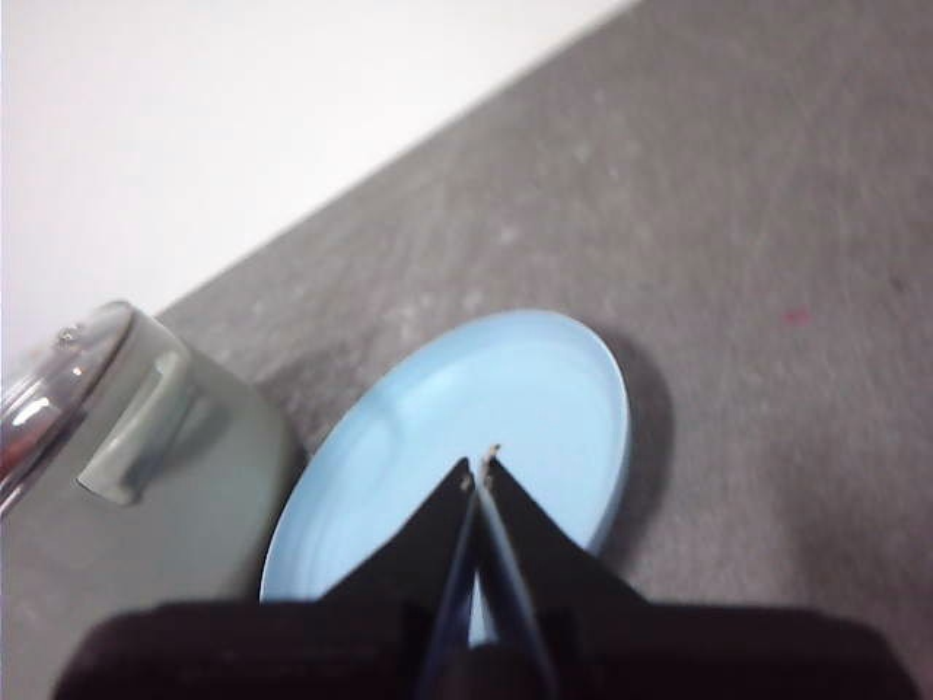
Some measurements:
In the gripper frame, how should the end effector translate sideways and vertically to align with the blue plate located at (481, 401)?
right by 0.3 centimeters; down by 8.1 centimeters
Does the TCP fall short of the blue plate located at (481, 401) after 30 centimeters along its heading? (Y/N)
N
